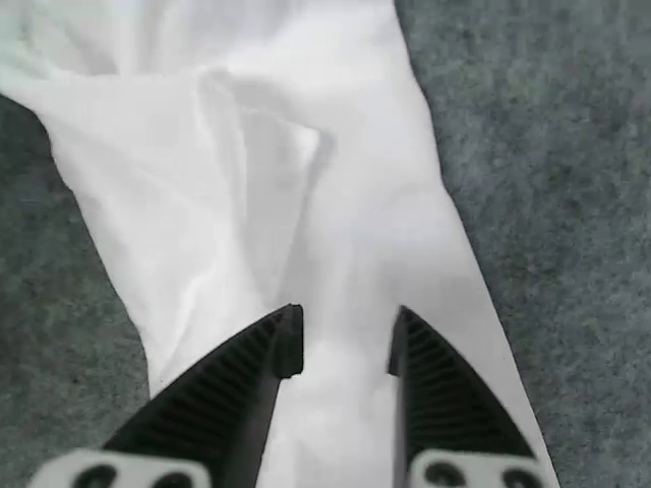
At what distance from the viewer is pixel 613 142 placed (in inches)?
6.84

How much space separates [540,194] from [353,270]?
78 mm

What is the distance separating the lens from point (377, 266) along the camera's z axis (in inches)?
7.14

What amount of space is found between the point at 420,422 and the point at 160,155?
124 mm

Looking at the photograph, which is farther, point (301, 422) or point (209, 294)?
point (301, 422)

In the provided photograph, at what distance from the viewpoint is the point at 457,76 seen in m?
0.161

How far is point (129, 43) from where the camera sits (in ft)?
0.485

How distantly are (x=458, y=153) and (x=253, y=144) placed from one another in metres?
0.075

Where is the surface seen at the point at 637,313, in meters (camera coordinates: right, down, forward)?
(0.132, 0.030, 0.201)

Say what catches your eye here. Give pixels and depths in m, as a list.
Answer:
- white shirt (255, 183): 0.166 m

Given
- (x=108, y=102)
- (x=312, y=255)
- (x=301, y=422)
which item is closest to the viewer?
(x=108, y=102)

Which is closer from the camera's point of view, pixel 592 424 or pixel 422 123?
pixel 422 123

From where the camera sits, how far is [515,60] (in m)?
0.160

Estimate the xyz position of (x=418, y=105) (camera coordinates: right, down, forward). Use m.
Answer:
(0.029, -0.049, 0.162)

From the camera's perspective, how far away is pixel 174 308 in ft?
0.588

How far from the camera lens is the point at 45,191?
0.527 ft

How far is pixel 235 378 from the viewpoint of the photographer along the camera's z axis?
0.099 meters

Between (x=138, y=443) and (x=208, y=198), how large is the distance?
4.00 inches
